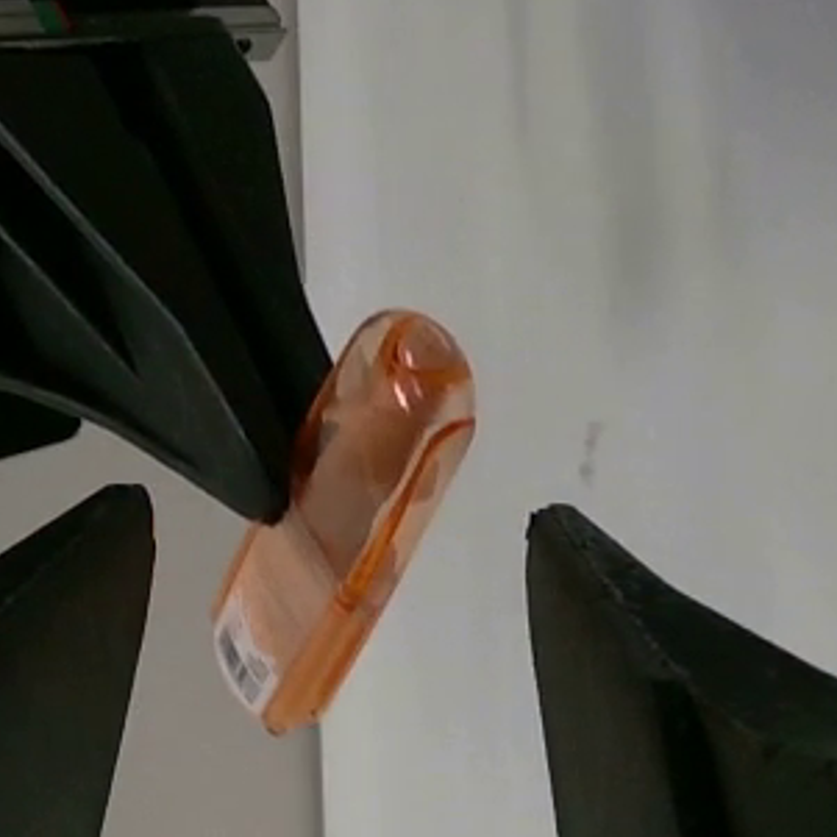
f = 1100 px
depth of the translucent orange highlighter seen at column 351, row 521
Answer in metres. 0.149 metres.
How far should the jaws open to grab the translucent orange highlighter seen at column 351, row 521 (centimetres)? 2.0 centimetres.
